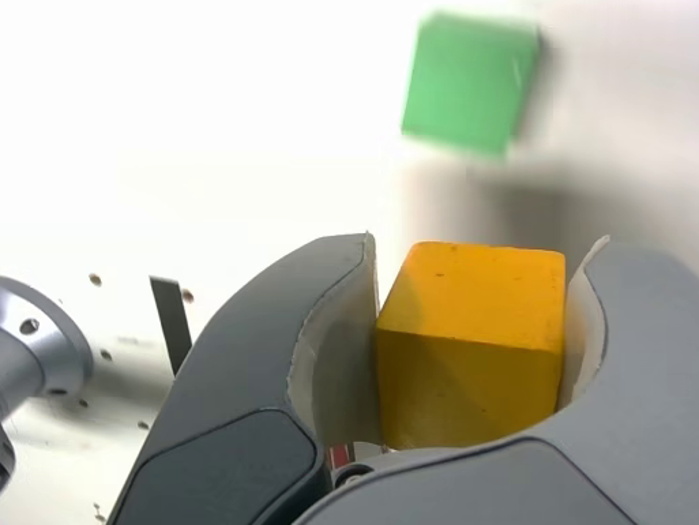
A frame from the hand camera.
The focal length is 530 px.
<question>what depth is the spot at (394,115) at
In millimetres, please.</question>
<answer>~235mm</answer>
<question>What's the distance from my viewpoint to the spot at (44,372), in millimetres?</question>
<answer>~370mm</answer>
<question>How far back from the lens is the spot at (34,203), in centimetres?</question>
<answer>~32.3cm</answer>
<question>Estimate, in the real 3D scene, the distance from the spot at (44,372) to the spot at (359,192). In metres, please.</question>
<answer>~0.265m</answer>
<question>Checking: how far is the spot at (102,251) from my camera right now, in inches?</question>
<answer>~12.9in</answer>
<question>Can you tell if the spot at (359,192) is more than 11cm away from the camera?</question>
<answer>yes</answer>
